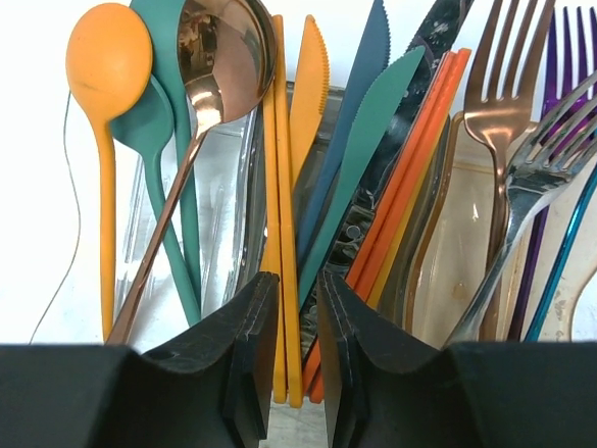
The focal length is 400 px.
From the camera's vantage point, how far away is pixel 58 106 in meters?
0.234

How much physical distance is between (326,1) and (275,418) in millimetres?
232

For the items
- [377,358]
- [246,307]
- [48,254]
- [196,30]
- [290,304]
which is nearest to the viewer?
[377,358]

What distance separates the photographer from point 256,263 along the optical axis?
0.187 meters

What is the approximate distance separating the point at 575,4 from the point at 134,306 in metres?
0.300

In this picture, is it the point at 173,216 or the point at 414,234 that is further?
the point at 173,216

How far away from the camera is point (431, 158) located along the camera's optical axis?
0.551 feet

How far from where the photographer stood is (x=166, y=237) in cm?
19.2

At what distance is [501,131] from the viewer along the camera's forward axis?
0.528 ft

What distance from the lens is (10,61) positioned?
0.235m

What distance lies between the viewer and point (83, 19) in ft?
0.518

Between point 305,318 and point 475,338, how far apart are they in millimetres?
82

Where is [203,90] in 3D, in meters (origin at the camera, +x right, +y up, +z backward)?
(-0.036, 0.051, -0.153)

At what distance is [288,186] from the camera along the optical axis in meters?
0.168

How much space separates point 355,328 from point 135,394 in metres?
0.062

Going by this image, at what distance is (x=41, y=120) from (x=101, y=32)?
110mm

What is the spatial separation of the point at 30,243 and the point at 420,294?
229 mm

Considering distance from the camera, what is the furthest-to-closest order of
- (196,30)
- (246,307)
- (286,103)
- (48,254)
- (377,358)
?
(48,254), (286,103), (196,30), (246,307), (377,358)

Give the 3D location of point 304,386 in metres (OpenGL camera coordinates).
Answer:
(0.003, -0.081, -0.201)

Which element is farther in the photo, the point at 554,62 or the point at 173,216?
the point at 173,216

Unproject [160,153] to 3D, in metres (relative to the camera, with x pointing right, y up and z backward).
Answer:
(-0.063, 0.032, -0.183)

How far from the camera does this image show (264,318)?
10.8 cm

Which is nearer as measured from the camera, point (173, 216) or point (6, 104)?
point (173, 216)
